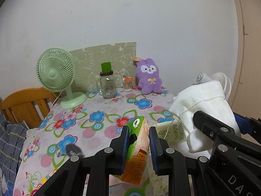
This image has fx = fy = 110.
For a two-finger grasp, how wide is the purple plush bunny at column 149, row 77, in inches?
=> 4.9
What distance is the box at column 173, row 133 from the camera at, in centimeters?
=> 26.7
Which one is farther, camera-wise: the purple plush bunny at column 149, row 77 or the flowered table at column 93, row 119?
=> purple plush bunny
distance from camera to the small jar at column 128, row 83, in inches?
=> 24.9
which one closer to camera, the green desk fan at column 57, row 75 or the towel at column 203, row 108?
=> towel
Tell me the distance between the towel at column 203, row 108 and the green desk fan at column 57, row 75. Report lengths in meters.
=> 0.524
